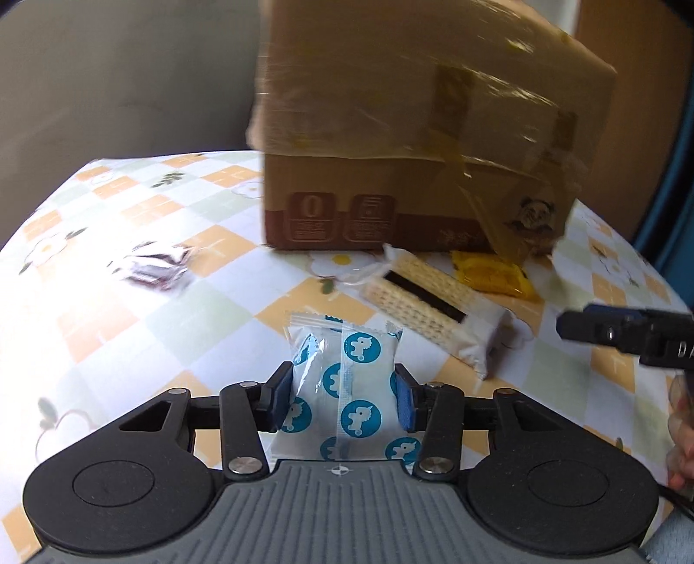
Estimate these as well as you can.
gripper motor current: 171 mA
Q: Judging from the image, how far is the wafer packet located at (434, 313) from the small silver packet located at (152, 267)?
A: 20.8 centimetres
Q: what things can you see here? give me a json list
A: ["cardboard box", "white packet with blue circles", "clear packet with a dark stripe", "yellow packet", "small shiny silver packet", "patterned tablecloth", "black gripper"]
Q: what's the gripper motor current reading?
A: 171 mA
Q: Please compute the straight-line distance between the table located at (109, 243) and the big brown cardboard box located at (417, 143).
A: 27.3 centimetres
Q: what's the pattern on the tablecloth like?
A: it has a checked pattern of orange, white and pale green diamonds with some fruit and flower drawings.
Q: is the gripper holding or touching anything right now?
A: it looks like there's a white packet with blue circles between its fingers.
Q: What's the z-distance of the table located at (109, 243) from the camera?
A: 23.9 centimetres
